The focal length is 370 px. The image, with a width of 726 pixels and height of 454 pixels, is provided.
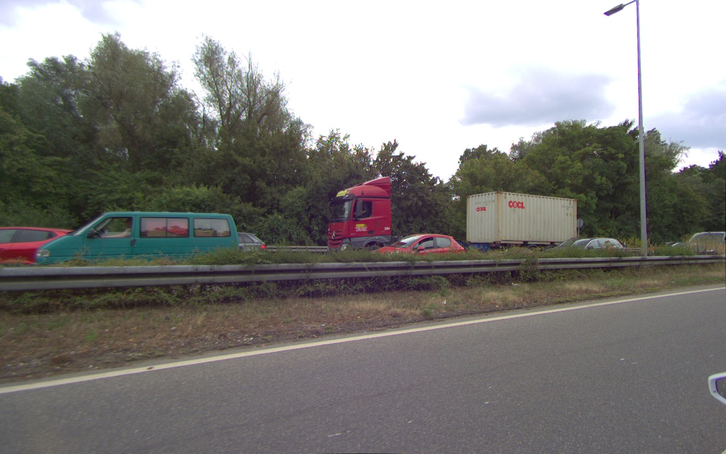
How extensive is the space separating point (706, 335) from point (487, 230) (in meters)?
14.1

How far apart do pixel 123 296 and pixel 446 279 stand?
6.58m

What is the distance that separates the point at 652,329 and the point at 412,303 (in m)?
3.76

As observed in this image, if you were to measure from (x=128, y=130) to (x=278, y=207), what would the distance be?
15.6m

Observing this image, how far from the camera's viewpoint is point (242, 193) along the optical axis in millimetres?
29103

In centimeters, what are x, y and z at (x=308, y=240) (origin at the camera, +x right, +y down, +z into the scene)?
(-389, 66, 2520)

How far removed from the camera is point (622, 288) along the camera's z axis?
9.28 meters

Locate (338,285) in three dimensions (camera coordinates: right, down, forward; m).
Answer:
(-0.57, 1.12, 7.86)

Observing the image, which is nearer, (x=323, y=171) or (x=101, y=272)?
(x=101, y=272)

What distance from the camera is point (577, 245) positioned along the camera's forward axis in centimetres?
1163

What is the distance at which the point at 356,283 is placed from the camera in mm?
7720

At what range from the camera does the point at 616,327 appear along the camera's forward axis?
583 centimetres

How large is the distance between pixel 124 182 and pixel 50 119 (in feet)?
30.6

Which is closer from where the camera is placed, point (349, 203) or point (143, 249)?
point (143, 249)

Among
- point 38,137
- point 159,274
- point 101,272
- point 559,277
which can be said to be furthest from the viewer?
point 38,137

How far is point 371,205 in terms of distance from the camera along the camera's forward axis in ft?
52.6

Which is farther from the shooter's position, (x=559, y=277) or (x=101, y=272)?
(x=559, y=277)

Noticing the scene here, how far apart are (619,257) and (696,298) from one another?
416 centimetres

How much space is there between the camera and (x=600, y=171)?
38722mm

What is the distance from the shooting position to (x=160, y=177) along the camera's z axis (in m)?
29.7

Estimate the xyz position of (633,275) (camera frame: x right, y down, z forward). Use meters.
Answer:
(8.68, 1.41, 12.05)

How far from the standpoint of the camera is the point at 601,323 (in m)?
5.98

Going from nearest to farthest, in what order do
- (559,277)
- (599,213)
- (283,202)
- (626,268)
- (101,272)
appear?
(101,272) < (559,277) < (626,268) < (283,202) < (599,213)
